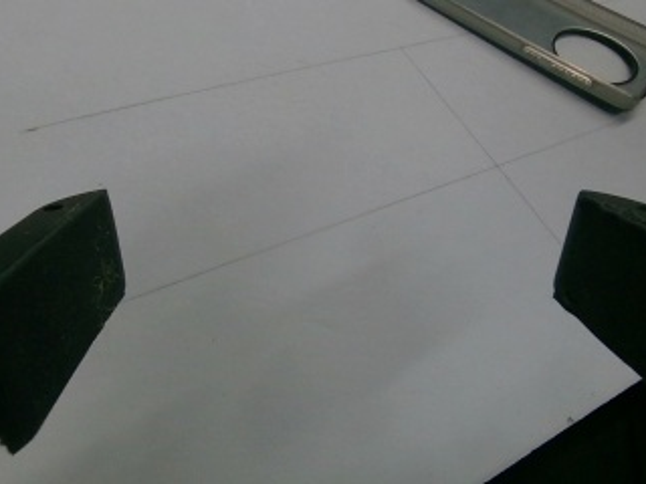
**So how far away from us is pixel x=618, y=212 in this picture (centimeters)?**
7.7 centimeters

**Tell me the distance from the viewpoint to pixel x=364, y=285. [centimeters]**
17.5 centimeters

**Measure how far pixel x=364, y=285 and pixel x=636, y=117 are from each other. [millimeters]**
203 millimeters

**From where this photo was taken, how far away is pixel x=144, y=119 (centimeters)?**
19.9 centimeters

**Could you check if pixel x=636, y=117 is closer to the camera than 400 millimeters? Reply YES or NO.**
YES

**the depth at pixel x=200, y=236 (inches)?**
6.9 inches

